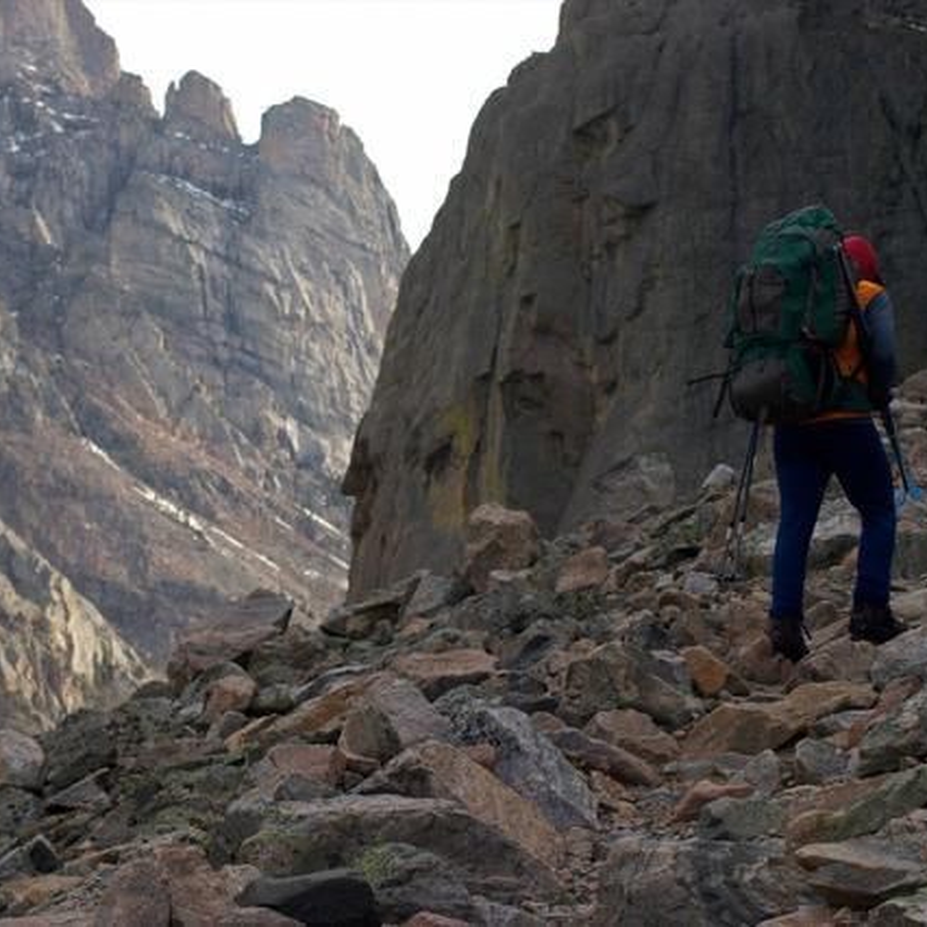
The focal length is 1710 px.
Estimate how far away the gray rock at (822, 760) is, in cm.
578.1
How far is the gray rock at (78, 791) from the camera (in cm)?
860.9
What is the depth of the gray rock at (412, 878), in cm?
478.1
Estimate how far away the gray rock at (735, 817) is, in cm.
511.7
